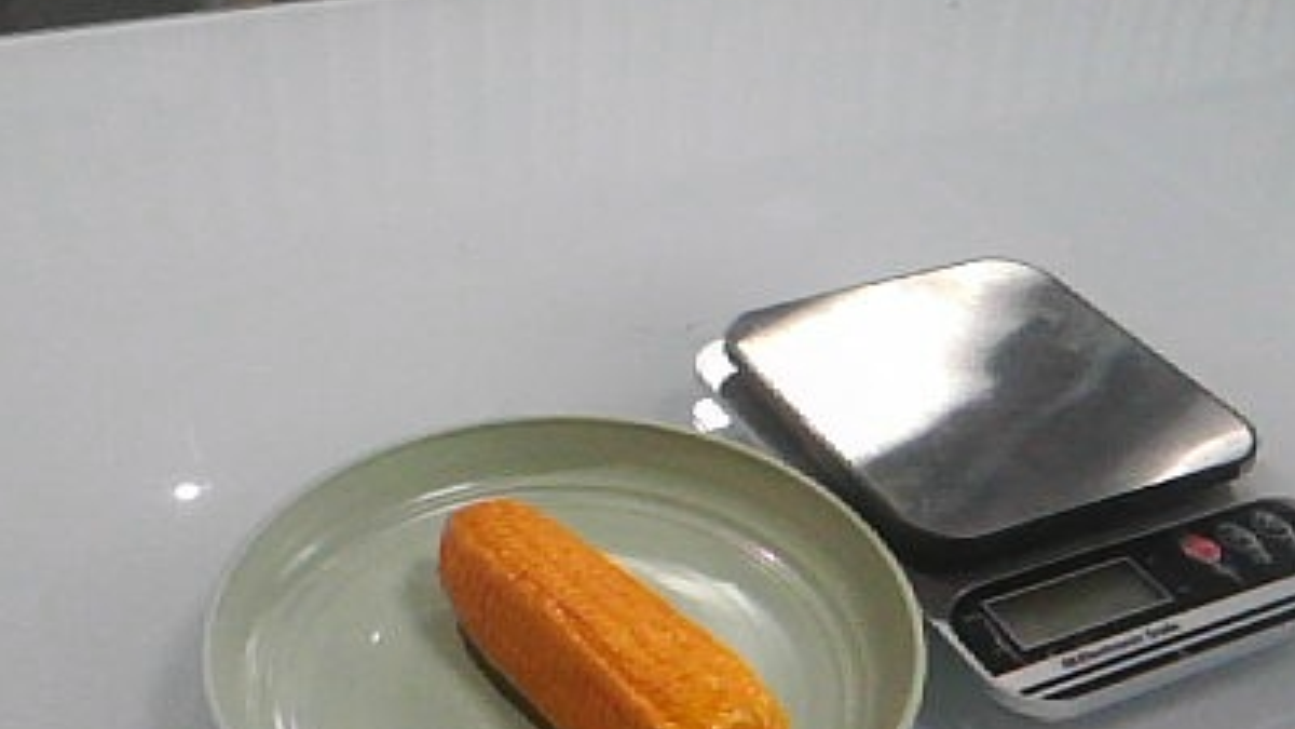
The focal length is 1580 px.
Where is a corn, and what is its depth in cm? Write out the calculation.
Pixel: (636, 685)
Endpoints: (544, 717), (653, 593)
Apparent size = sqrt((653 - 544)^2 + (717 - 593)^2) = 165 px
Real size: about 4.4 cm
Depth = focal length * real size / apparent size = 1580 * 4.4 / 165 = 42.1 cm
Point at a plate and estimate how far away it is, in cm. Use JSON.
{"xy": [348, 685], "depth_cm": 44.0}
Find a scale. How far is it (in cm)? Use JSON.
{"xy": [1037, 464], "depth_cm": 49.4}
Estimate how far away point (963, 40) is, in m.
0.88
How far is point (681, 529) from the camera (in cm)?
50.4
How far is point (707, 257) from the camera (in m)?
0.67
